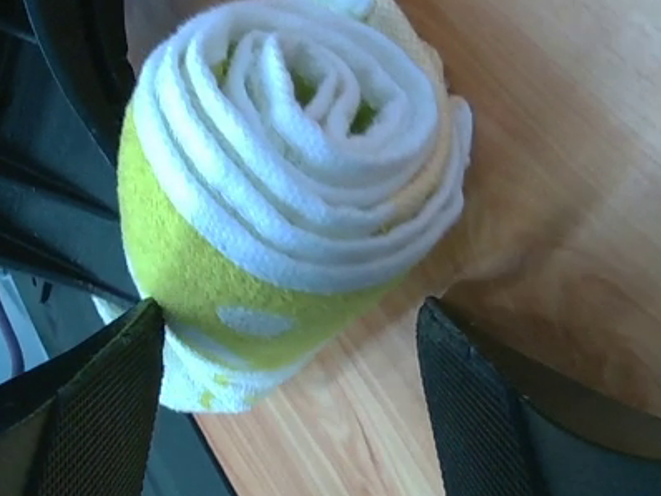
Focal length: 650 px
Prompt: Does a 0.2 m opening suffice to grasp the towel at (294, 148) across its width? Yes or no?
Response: yes

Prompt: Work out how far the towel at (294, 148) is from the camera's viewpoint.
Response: Its depth is about 10.5 cm.

